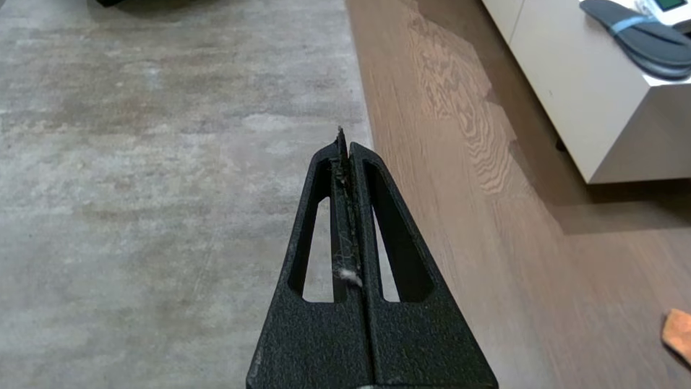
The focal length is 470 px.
Question: distance from camera to point (205, 160)?
Answer: Roughly 1.32 m.

Question: distance from camera to point (134, 264)?
Answer: Roughly 1.10 m.

Question: distance from camera to point (217, 108)?
Answer: Roughly 1.46 m.

Question: distance from camera to point (523, 50)?
Answer: Roughly 1.44 m.

Question: distance from camera to point (653, 107)?
Answer: Roughly 1.00 m.

Question: distance from camera to point (441, 164)?
Answer: Roughly 1.35 m.

Question: distance camera point (152, 27)
Answer: Roughly 1.74 m.

